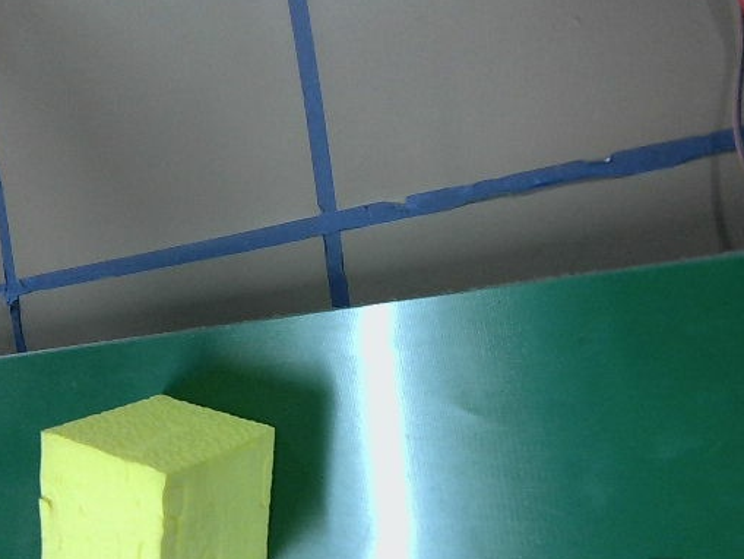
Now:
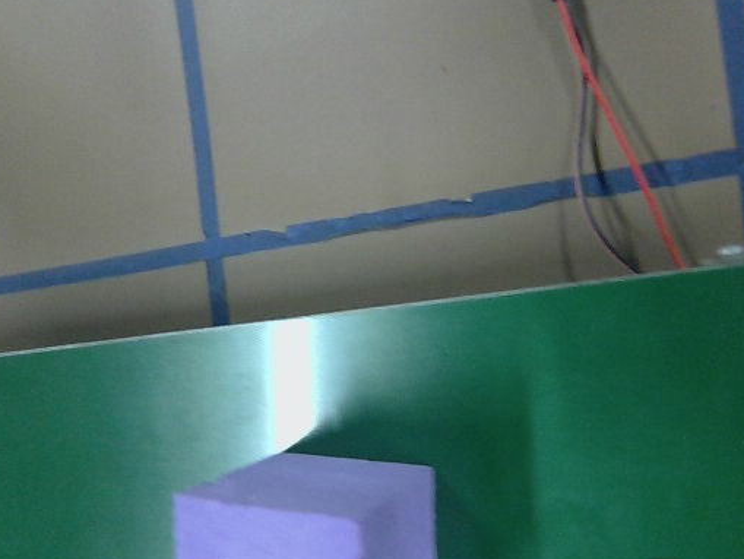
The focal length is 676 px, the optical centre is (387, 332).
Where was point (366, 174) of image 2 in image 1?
[491, 138]
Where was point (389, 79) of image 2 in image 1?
[515, 33]
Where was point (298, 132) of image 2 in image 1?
[417, 96]
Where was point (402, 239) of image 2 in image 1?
[533, 205]
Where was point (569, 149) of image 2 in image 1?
[723, 99]
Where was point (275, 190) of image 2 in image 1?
[393, 160]
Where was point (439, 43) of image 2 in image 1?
out of view
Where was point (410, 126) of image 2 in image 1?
[539, 83]
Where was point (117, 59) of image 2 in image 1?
[224, 31]
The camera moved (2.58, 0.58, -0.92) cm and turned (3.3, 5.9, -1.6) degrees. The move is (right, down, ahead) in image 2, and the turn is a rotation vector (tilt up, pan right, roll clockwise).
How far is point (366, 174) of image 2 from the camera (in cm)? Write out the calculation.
Same point in image 1: (491, 138)
Lens distortion: small
With the camera's turn undone = (491, 138) rotated by (-3.3, -5.9, 1.6) degrees = (424, 183)
Shift in x = 424 − 366 = 58 px
Pixels from centre = 424 − 387 = 37 px
Depth = (focal length × move right − pixels from centre × move ahead) / shift = (676 × 2.58 − 37 × (-0.92)) / 58 = (1744.08 − (-34.04)) / 58 = 1778.12 / 58 = 30.7 cm
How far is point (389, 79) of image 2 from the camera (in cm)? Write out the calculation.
Same point in image 1: (515, 33)
Lens distortion: small
With the camera's turn undone = (515, 33) rotated by (-3.3, -5.9, 1.6) degrees = (449, 85)
Shift in x = 449 − 389 = 60 px
Pixels from centre = 449 − 387 = 62 px
Depth = (focal length × move right − pixels from centre × move ahead) / shift = (676 × 2.58 − 62 × (-0.92)) / 60 = (1744.08 − (-57.04)) / 60 = 1801.12 / 60 = 30.0 cm
